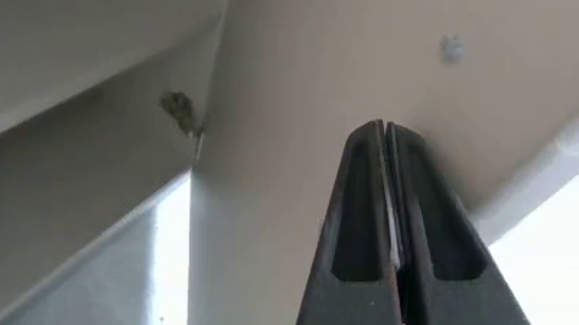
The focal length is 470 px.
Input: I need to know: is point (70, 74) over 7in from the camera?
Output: Yes
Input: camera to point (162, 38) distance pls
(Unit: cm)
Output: 46.2cm from the camera.
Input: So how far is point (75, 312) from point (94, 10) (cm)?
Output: About 42.6cm.
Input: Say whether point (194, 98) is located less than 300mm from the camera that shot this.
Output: No
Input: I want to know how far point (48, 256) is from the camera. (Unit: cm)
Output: It's about 60.0cm away.
